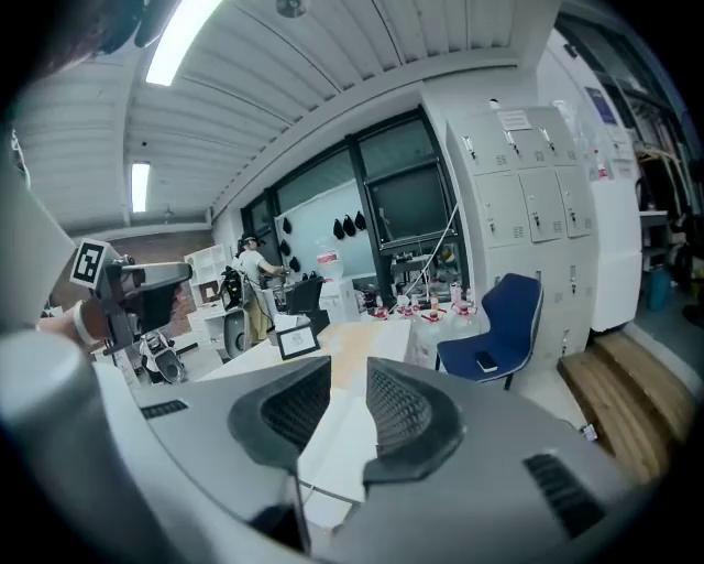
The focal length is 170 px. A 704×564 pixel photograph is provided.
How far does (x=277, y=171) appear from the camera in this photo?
2.218 meters

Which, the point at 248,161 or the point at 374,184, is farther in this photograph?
the point at 248,161

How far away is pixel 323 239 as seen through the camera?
1.653 m

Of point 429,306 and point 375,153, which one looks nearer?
point 429,306

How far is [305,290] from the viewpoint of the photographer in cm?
112.9

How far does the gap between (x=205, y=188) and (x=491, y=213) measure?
4.036 meters

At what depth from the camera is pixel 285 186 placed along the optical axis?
256.2 centimetres

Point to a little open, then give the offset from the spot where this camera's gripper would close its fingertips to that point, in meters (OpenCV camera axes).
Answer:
(345, 386), offset (-0.001, 0.239, 0.293)

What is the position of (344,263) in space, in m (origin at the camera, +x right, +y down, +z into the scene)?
(-0.054, -0.186, 2.247)

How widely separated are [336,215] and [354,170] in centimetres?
62.7

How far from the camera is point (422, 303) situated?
1604 millimetres

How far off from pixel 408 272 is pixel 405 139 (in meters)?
1.635

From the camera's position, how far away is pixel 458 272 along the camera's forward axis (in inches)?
68.62

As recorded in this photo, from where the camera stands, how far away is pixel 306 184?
2.351 metres

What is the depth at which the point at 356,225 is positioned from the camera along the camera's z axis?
6.523 feet

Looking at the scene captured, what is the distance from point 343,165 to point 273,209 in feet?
4.856

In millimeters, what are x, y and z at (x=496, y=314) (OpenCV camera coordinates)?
(841, 211, 749)

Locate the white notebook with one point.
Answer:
[337, 441]

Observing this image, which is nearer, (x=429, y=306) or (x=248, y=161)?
(x=429, y=306)
